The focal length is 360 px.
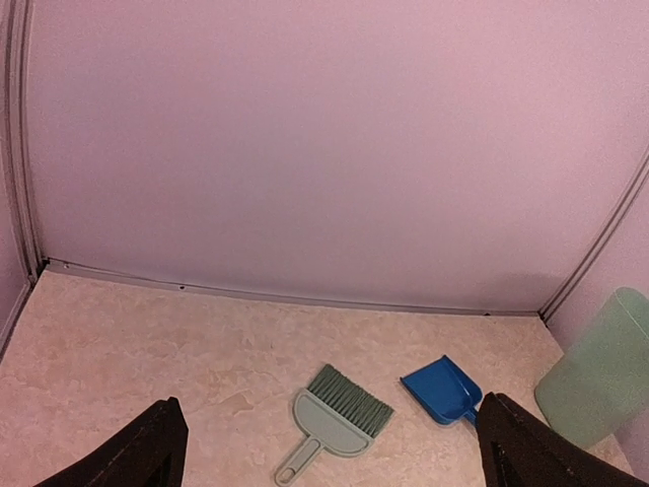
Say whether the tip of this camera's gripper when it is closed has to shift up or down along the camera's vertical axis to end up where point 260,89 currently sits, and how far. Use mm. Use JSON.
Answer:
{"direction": "up", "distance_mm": 243}

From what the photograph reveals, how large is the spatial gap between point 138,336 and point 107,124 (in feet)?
0.95

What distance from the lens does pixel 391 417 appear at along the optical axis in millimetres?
472

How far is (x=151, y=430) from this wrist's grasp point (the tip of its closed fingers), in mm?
50

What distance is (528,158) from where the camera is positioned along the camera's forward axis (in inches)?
21.63

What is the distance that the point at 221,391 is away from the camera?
1.395 ft

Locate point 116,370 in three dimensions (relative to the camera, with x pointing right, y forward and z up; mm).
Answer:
(-270, 388, -163)

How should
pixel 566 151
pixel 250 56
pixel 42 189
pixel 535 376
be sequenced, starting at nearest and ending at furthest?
pixel 250 56, pixel 42 189, pixel 566 151, pixel 535 376

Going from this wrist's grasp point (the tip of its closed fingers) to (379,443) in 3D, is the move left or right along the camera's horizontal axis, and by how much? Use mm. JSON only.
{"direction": "right", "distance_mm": 72}

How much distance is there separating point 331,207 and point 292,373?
0.825 feet

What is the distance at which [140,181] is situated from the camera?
45.2 cm

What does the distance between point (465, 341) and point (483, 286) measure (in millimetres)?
139

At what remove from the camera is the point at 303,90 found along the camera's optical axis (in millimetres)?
425

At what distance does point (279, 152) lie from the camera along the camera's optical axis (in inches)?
18.52

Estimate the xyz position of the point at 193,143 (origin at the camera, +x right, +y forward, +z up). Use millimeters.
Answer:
(-174, 438, 132)

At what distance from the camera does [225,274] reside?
580 mm

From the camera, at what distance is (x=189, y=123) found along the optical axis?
16.53 inches

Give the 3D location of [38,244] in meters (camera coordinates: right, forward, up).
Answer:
(-0.478, 0.462, 0.000)

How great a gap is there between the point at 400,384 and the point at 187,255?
394 mm

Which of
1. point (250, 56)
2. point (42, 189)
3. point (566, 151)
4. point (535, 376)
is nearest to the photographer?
point (250, 56)

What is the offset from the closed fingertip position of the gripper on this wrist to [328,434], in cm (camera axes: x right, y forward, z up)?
(0.2, 32.6, -19.6)

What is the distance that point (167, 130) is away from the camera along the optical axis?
1.374 ft

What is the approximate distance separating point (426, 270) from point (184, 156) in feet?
1.54

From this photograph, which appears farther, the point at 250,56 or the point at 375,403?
the point at 375,403

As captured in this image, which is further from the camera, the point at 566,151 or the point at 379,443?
the point at 566,151

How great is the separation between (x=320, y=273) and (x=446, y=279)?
264 mm

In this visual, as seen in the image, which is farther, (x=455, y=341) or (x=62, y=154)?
(x=455, y=341)
